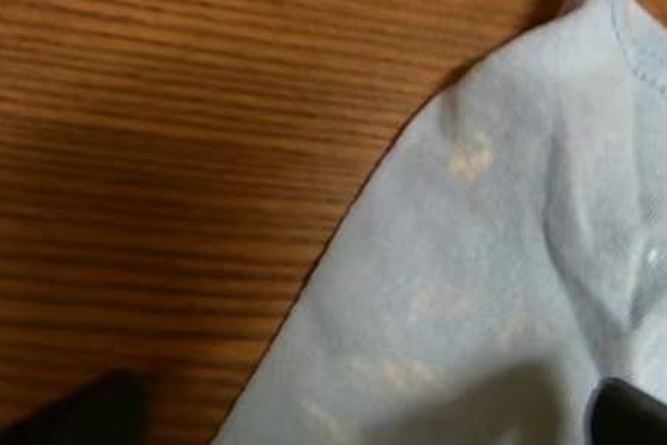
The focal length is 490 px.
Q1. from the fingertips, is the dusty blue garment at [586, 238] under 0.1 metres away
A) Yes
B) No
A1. A)

